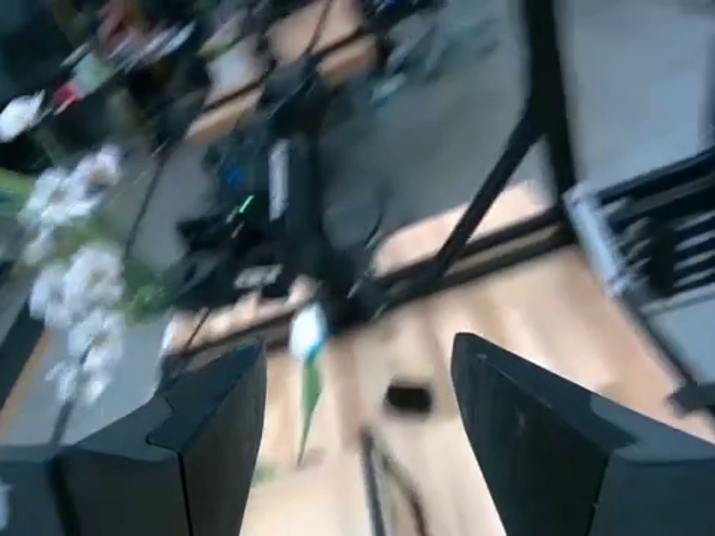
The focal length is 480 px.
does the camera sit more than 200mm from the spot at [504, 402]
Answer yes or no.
No
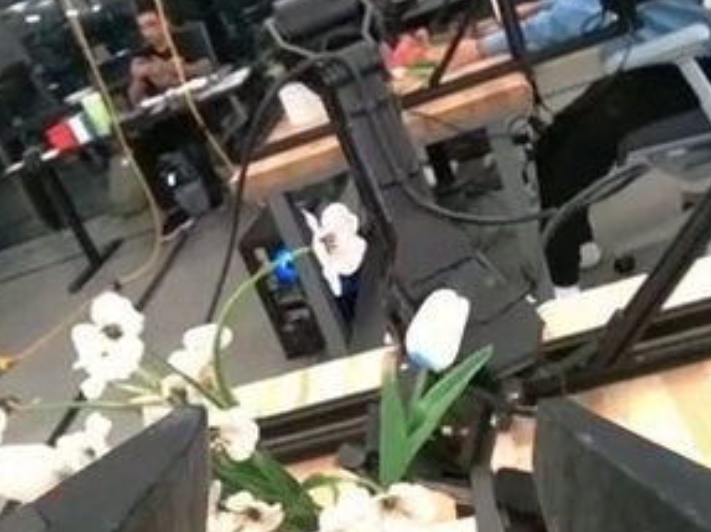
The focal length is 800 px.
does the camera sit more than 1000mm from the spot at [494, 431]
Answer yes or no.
No
